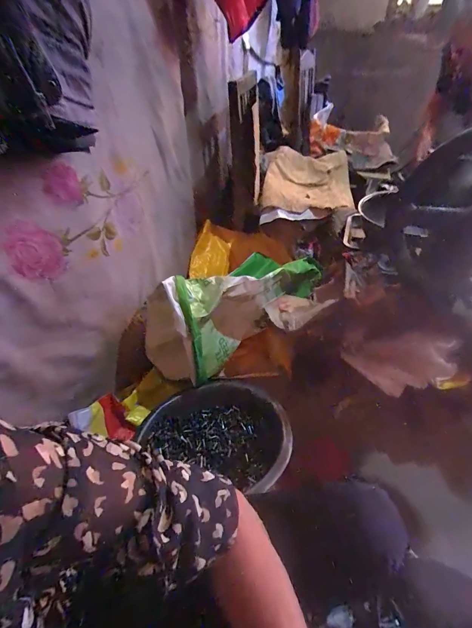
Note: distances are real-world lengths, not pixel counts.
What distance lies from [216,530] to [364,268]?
85.5cm

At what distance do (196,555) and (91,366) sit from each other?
2.044ft

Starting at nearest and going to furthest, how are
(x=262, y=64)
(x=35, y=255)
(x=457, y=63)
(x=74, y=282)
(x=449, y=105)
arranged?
(x=35, y=255), (x=74, y=282), (x=457, y=63), (x=449, y=105), (x=262, y=64)

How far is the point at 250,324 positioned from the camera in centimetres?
101.0

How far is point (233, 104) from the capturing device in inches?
45.48

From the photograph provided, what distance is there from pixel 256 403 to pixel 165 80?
1031 millimetres

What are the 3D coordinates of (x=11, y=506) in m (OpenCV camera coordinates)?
(-0.126, 0.108, 0.169)

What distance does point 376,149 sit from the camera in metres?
1.518

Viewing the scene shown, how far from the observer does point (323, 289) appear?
102.9cm

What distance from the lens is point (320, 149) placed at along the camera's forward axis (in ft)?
5.144

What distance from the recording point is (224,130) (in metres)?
1.271

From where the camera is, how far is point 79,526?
0.638 feet

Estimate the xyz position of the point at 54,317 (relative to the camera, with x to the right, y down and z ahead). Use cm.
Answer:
(-39.3, 0.7, 65.1)

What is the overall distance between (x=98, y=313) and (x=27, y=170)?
348 millimetres

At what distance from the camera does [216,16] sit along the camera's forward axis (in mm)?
1128

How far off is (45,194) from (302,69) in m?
1.522

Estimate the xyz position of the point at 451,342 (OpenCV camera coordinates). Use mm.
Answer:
(575, 76, 803)

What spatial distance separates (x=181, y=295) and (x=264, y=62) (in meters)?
1.854

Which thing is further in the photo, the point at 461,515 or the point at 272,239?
the point at 272,239

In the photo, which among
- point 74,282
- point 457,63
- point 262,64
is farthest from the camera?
point 262,64

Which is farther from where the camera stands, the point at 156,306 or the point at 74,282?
the point at 156,306

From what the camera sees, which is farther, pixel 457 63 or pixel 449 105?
pixel 449 105

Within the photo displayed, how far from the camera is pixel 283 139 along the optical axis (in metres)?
1.748
